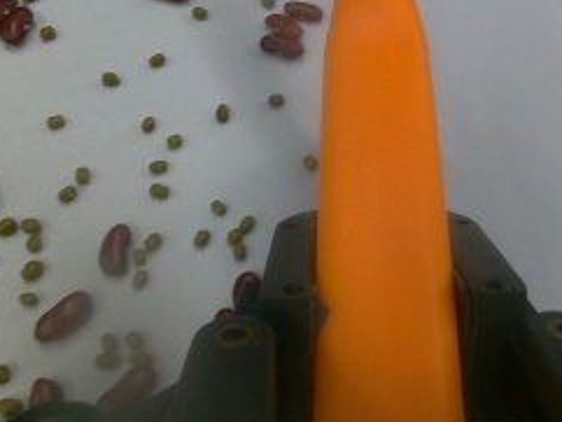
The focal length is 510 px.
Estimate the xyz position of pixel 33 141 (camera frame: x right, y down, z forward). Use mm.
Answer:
(-76, -22, 165)

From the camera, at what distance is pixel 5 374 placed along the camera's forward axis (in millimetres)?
134

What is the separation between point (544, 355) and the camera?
6.2 centimetres

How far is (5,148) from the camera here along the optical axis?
0.164 meters

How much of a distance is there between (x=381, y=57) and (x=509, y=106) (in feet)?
0.371

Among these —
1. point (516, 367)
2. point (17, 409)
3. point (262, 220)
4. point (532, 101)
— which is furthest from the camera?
point (532, 101)

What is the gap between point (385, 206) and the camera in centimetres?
8.3

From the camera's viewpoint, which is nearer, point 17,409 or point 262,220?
point 17,409

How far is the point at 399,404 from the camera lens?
2.80 inches

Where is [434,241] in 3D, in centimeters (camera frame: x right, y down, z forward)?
(2.6, 0.5, 8.2)

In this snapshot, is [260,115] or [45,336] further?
[260,115]

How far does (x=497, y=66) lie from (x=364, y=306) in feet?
0.460

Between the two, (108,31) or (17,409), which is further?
(108,31)

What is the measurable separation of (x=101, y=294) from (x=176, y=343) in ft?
0.083

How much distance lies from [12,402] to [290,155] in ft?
0.332

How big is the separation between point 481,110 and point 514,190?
3.2 cm

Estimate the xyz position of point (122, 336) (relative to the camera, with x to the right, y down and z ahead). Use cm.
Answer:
(-4.2, 3.4, 13.8)

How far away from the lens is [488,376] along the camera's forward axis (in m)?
0.075

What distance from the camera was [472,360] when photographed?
0.075 meters

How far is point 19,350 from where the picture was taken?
5.40 inches

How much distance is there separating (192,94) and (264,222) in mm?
53

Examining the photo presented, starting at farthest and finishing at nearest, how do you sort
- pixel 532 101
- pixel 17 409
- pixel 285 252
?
pixel 532 101, pixel 17 409, pixel 285 252

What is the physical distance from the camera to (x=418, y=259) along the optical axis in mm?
81
